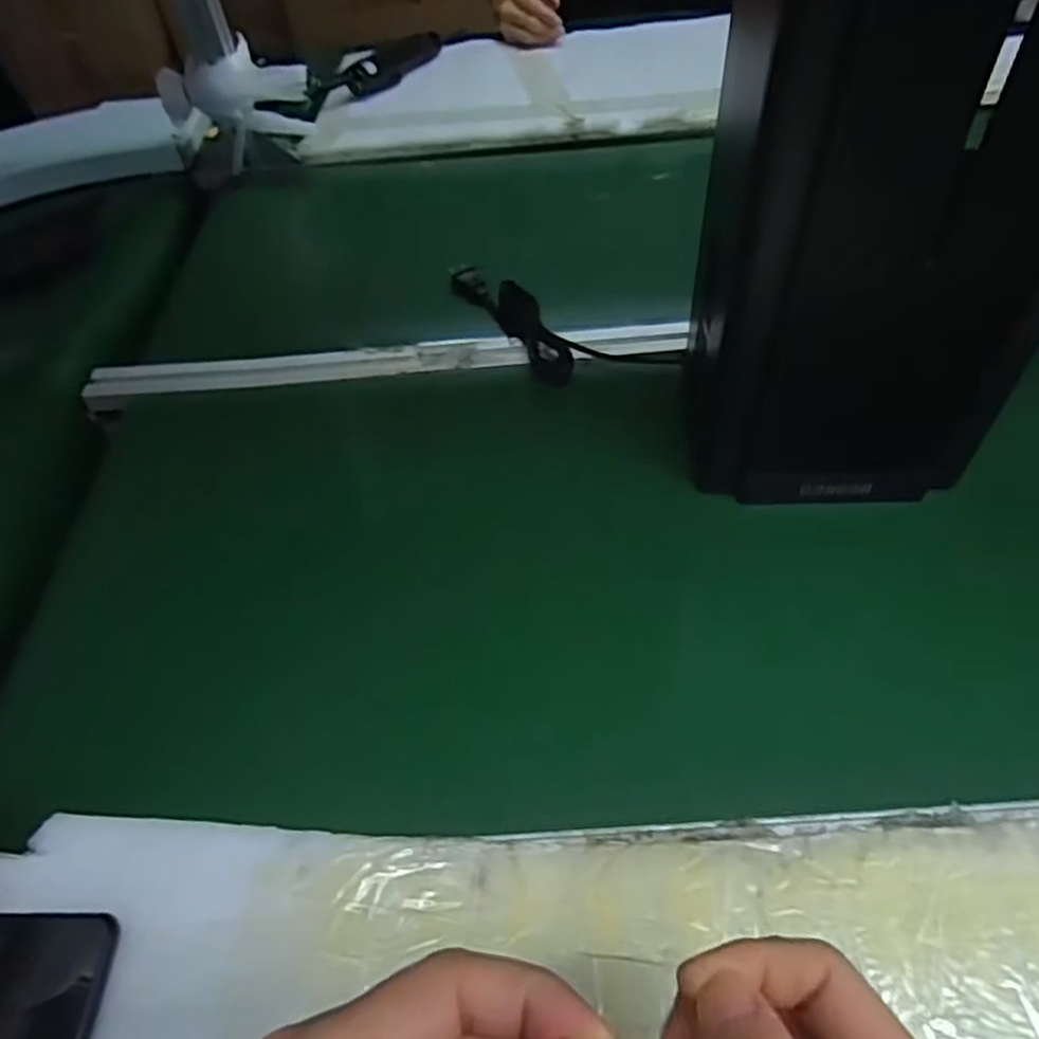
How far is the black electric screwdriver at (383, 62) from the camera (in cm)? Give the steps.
Edges: (312, 97), (442, 43)
Real size across the line of sight ≈ 21.0 cm
Size in pixels = √((442 - 312)² + (97 - 43)²) = 141 px
Focal length ≈ 730 px
Depth = focal length × real size / size in pixels = 730 × 21.0 / 141 = 108.7 cm
